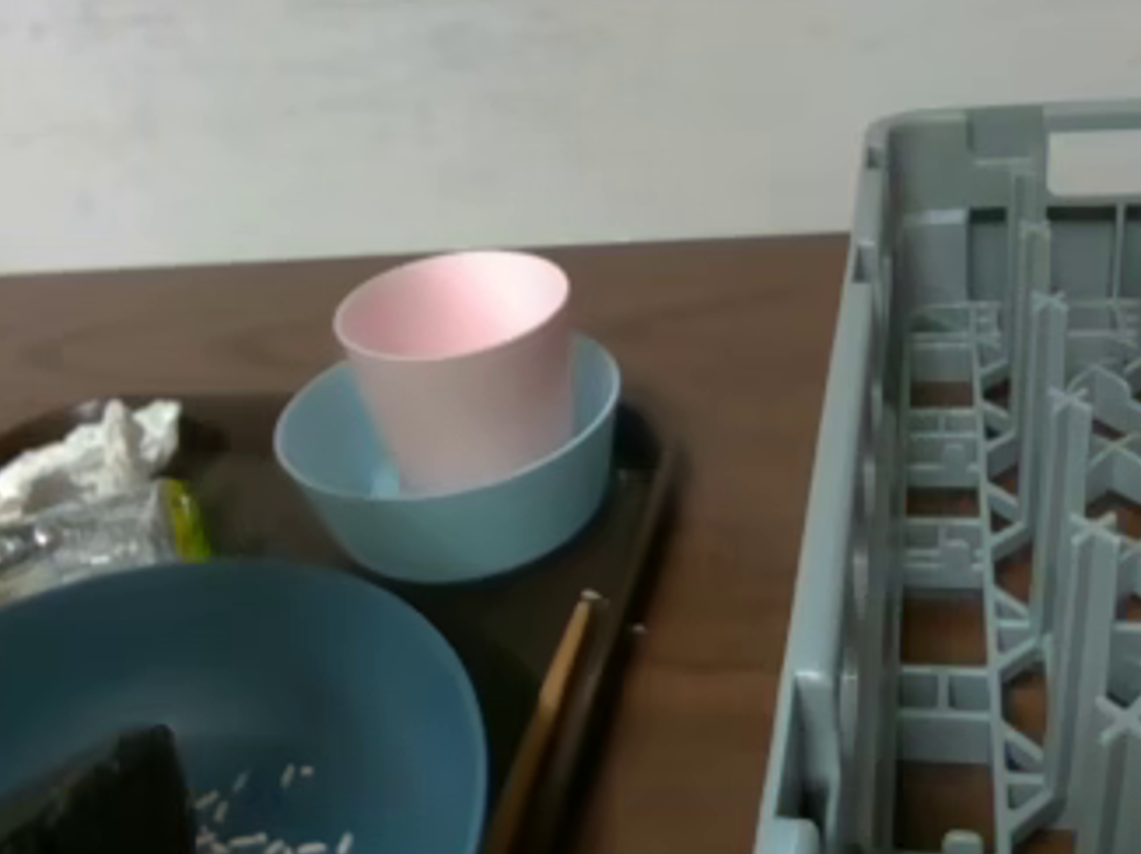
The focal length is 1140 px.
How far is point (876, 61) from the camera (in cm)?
56.7
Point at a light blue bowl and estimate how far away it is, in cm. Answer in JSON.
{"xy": [467, 533], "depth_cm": 36.1}
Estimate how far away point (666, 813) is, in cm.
29.5
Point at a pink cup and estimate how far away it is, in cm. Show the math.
Pixel: (474, 425)
Edge pixels: (367, 408), (566, 321)
Span in the image = √((566 − 367)² + (408 − 321)²) = 217 px
Actual span ≈ 6.8 cm
Distance = focal length × actual span / span in the image = 1140 × 6.8 / 217 = 35.7 cm
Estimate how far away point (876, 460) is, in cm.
29.8
